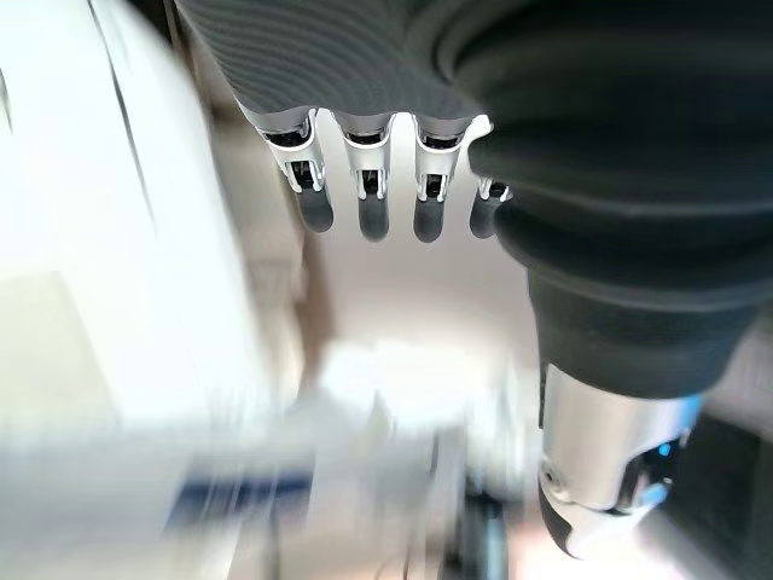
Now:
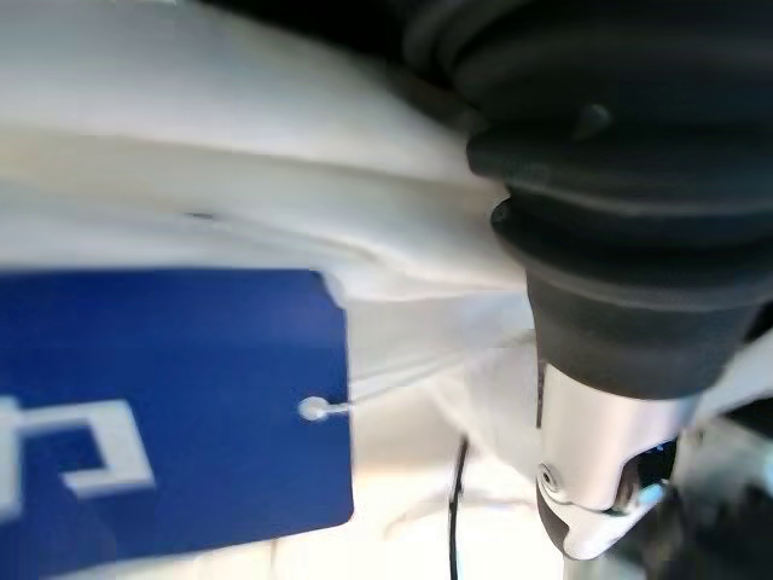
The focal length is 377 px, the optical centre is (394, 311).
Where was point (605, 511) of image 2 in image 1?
on the gripper
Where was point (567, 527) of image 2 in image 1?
on the gripper
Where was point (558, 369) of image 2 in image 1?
on the gripper
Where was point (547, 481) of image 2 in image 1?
on the gripper
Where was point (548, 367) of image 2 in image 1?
on the gripper
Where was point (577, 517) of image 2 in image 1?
on the gripper
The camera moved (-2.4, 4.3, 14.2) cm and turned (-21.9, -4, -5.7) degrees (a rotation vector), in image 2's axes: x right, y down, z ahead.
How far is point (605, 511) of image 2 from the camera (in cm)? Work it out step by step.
Same point in image 1: it moves with the camera, so can't triangulate
Estimated depth ≈ 10.0 cm
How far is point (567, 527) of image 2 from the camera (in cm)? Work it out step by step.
Same point in image 1: it moves with the camera, so can't triangulate
Estimated depth ≈ 11.0 cm
